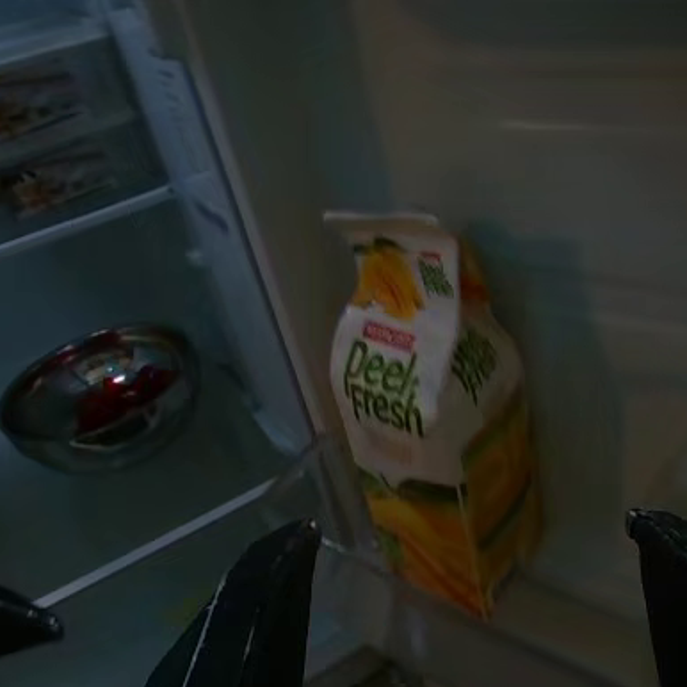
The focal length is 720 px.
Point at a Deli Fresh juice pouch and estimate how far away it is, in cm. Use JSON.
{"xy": [424, 363], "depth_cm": 29.0}
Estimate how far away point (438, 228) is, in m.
0.261
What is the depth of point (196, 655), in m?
0.078
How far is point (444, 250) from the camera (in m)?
0.265
